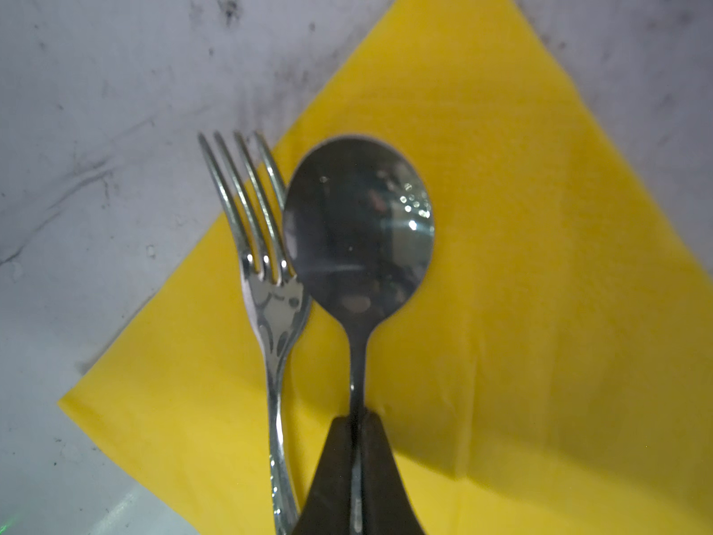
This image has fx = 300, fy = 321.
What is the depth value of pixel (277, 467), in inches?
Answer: 4.2
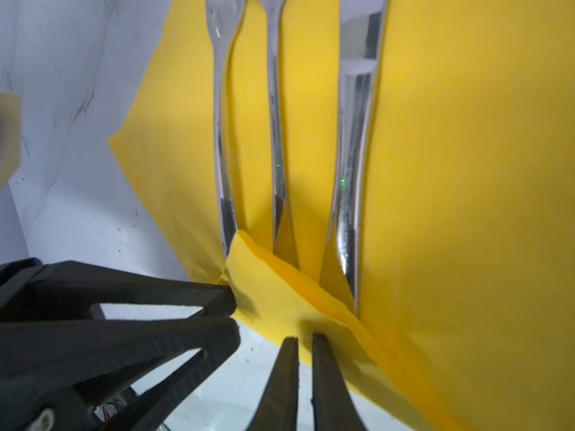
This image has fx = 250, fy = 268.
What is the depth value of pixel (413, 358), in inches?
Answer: 3.2
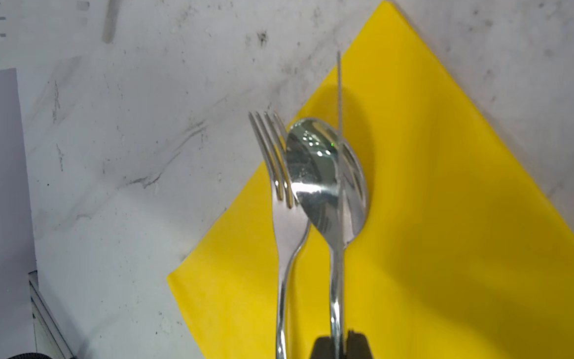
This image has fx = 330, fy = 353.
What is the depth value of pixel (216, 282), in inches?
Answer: 7.8
